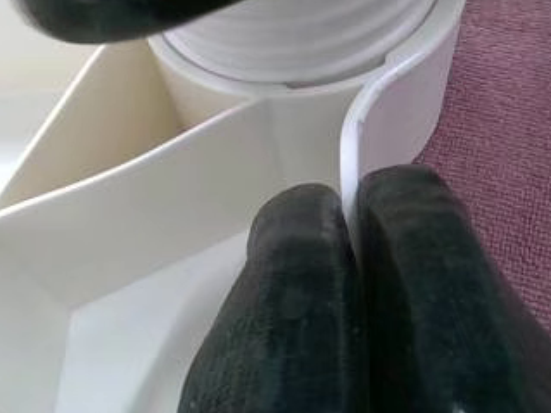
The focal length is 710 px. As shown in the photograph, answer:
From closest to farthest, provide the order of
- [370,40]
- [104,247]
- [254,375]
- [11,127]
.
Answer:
[254,375], [370,40], [104,247], [11,127]

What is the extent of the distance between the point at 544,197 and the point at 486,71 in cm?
4.1

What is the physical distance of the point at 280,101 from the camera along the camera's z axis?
12.9cm

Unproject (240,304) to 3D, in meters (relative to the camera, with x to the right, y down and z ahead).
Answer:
(-0.003, 0.010, 0.070)

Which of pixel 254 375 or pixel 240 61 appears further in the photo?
pixel 240 61

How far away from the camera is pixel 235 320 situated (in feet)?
0.22

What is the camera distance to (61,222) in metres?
0.14

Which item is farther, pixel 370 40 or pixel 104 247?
pixel 104 247

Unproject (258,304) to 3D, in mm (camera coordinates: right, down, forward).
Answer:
(-2, 9, 67)

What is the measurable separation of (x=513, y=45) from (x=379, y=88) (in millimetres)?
93

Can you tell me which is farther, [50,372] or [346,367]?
[50,372]

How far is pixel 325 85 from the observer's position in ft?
0.41

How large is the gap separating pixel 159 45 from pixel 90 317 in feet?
0.21

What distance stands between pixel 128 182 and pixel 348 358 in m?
0.09

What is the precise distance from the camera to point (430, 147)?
0.572 ft

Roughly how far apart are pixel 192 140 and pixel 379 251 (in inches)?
2.62

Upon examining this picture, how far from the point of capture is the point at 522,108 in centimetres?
17.8

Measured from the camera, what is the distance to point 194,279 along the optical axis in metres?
0.16

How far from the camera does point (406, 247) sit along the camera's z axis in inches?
2.79

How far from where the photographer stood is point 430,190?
8.2cm

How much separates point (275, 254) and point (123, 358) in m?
0.10

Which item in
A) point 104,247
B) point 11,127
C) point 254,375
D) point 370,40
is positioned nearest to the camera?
point 254,375

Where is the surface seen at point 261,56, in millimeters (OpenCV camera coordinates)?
(-2, -27, 125)
